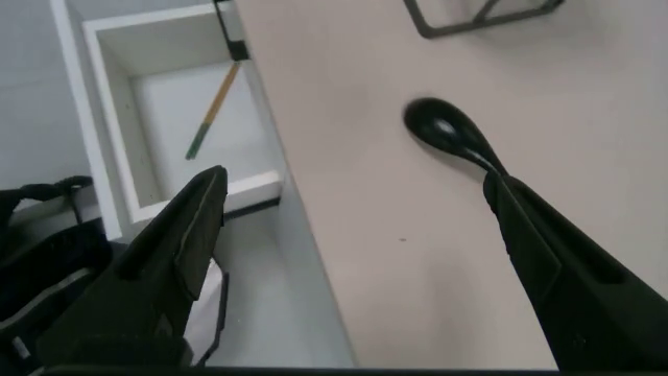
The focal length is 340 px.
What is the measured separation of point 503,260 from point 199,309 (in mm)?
627

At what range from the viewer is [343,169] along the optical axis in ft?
0.949

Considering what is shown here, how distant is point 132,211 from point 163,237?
46.6 cm

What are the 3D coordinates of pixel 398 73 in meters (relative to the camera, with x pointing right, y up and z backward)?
(0.064, 0.108, -0.328)

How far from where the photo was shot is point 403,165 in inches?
12.08

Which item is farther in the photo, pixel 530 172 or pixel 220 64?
pixel 220 64

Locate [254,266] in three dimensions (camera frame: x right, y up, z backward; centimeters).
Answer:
(-22.5, -23.2, -98.9)

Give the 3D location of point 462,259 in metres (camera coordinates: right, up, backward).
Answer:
(0.116, -0.065, -0.303)

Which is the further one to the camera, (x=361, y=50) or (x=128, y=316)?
(x=361, y=50)

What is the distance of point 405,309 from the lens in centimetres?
27.7

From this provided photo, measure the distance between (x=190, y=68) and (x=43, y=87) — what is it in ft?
2.145

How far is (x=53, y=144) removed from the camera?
97.8cm

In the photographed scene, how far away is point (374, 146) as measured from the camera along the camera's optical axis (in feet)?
0.992

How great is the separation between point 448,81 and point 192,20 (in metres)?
0.458

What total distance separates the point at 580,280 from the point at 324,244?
0.203 m

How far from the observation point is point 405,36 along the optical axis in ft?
1.116

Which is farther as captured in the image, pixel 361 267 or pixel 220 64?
pixel 220 64

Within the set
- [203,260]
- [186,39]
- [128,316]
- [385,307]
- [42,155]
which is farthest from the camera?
[42,155]

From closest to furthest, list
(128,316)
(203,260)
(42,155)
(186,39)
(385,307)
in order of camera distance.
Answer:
(128,316) < (203,260) < (385,307) < (186,39) < (42,155)

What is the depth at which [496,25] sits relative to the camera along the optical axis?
1.204 ft

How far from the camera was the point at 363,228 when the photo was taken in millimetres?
283

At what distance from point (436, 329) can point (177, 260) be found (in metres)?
0.253

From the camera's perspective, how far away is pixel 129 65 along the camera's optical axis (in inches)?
24.75
